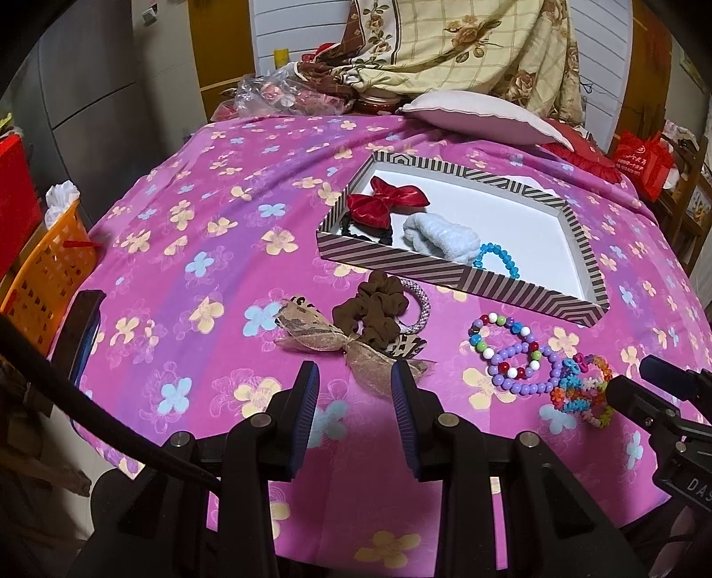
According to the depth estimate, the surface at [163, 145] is 113.5 centimeters from the camera.
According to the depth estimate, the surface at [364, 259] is 27.0 centimeters from the camera.
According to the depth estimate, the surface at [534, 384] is 18.9 centimeters from the camera.
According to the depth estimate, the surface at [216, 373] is 20.9 centimeters from the camera.
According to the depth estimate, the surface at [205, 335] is 23.1 centimeters from the camera.
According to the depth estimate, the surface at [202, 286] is 26.9 centimeters from the camera.
